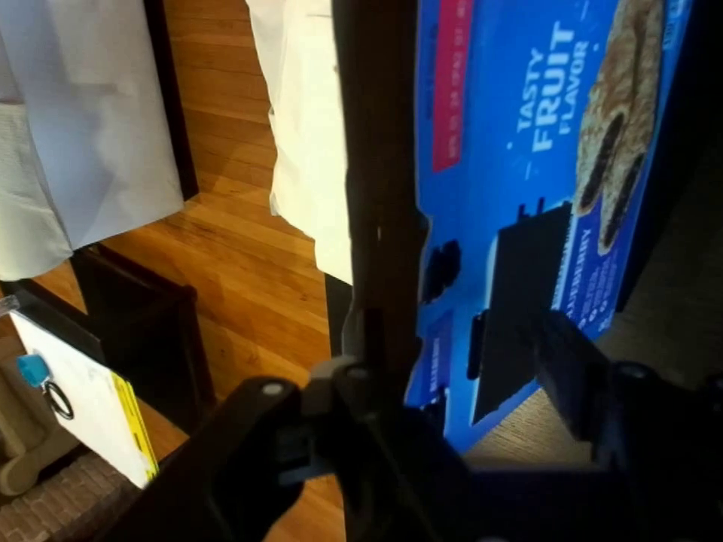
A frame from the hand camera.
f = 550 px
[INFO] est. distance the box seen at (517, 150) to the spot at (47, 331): 2.55 meters.
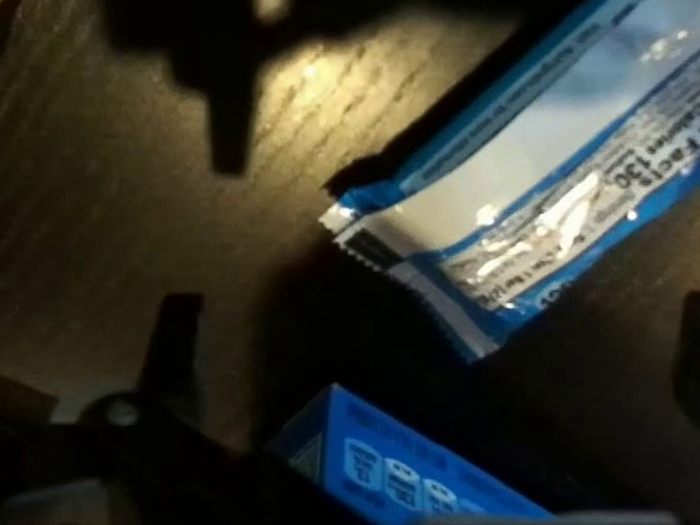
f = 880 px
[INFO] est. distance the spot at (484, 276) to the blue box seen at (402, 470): 0.06 meters.
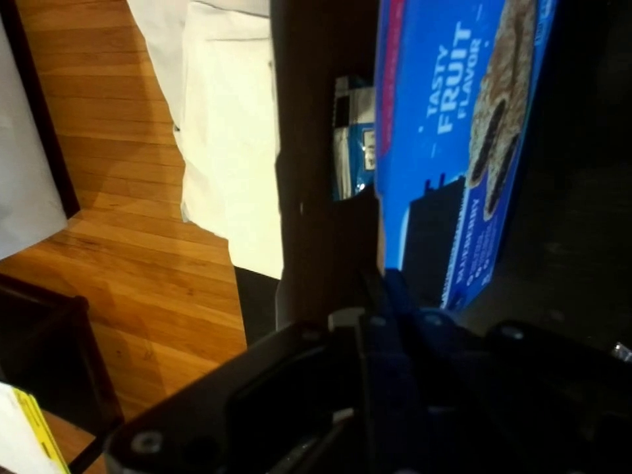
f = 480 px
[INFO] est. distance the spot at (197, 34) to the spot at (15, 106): 1.50 meters.
